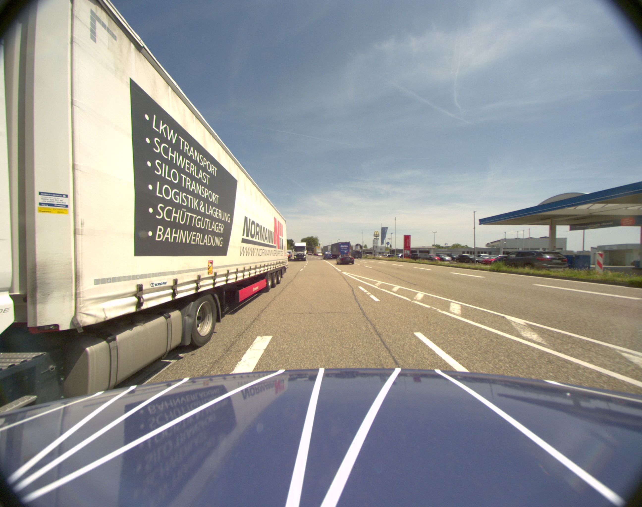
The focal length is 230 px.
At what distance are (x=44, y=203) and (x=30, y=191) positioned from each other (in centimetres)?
11

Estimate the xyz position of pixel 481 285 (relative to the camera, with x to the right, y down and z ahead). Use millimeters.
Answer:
(6936, 1274, 9837)

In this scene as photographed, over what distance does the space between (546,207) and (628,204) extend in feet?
16.0

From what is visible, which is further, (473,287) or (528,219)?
(528,219)

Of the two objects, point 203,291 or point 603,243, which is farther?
point 603,243

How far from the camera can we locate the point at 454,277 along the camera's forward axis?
499 inches

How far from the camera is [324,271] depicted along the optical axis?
60.4ft

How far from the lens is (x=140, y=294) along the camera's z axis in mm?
2490

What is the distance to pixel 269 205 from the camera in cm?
975

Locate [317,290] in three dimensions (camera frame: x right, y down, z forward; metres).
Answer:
(-0.21, 1.51, 9.94)

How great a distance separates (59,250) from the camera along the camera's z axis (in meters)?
1.81

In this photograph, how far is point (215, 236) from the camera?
425 cm

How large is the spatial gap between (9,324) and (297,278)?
47.4 feet

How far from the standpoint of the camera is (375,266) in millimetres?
23658

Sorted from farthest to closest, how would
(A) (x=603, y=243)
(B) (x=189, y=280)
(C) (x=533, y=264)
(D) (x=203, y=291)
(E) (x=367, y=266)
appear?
(A) (x=603, y=243) > (E) (x=367, y=266) > (C) (x=533, y=264) > (D) (x=203, y=291) > (B) (x=189, y=280)

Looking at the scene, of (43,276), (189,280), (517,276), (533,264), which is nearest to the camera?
(43,276)

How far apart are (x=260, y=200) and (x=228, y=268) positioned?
3.98 m

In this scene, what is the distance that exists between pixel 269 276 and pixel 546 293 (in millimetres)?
10011

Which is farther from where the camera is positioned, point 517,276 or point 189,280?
point 517,276

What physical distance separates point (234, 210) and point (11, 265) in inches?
155

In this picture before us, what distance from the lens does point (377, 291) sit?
9079 mm

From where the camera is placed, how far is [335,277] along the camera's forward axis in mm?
14787

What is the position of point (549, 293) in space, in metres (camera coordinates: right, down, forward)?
(7.63, 1.28, 7.57)
